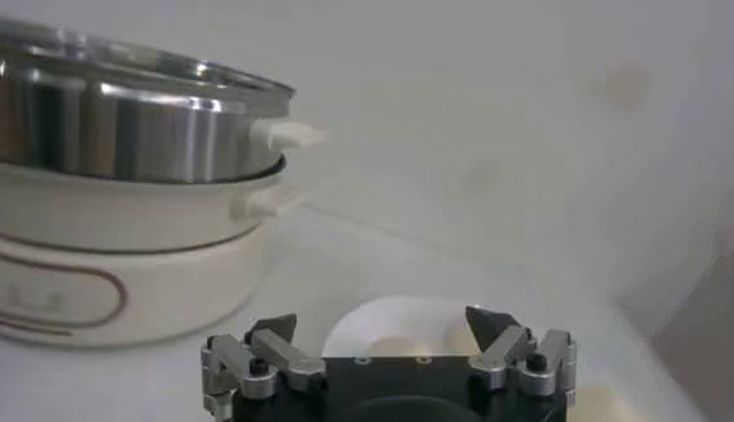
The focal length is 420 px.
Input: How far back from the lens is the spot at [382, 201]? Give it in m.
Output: Approx. 0.736 m
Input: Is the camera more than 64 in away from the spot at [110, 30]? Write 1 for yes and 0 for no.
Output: 0
